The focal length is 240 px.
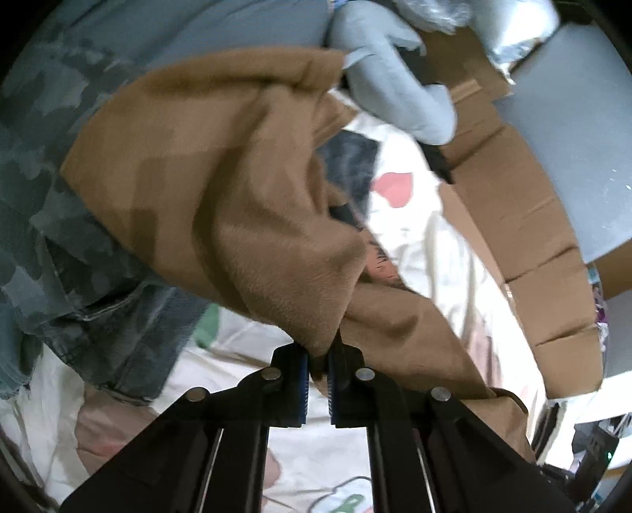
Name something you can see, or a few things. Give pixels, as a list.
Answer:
- light blue garment (395, 79)
- brown garment (221, 170)
- cardboard box wall (533, 245)

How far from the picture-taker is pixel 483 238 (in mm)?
488

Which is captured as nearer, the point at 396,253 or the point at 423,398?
the point at 423,398

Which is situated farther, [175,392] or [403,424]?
[175,392]

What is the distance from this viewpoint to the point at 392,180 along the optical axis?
1.105ft

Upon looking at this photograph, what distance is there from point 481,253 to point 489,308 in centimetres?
13.7

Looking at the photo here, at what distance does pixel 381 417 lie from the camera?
57 millimetres

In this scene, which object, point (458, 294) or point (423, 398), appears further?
point (458, 294)

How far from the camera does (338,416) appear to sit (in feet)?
0.22

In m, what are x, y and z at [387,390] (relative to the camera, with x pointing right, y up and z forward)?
(0.023, -0.039, 0.068)

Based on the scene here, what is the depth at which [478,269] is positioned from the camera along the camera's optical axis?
40.2 centimetres

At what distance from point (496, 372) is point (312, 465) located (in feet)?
1.25

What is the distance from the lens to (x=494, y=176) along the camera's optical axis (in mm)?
400

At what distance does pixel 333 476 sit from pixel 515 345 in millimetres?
479

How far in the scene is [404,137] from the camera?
344mm

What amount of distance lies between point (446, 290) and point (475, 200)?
27.9 centimetres

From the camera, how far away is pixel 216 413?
6.2cm

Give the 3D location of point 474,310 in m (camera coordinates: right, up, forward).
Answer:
(0.277, -0.076, 0.359)
